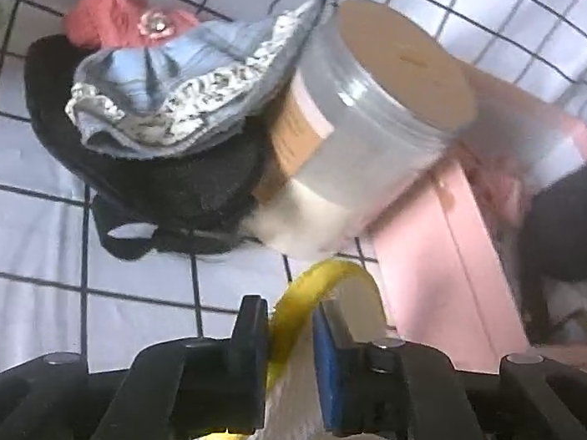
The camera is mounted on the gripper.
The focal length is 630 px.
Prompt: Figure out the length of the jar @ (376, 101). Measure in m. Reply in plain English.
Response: The actual length of the jar @ (376, 101) is close to 0.118 meters.

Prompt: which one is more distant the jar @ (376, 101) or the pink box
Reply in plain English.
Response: Of the jar @ (376, 101) and the pink box, the one with the larger depth is the pink box.

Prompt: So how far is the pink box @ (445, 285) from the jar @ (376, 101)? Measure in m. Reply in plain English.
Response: The 3D distance between the pink box @ (445, 285) and the jar @ (376, 101) comes to 0.099 meters.

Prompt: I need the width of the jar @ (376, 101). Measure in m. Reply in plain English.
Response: A gripper closing on the jar @ (376, 101) needs an opening of about 0.063 meters.

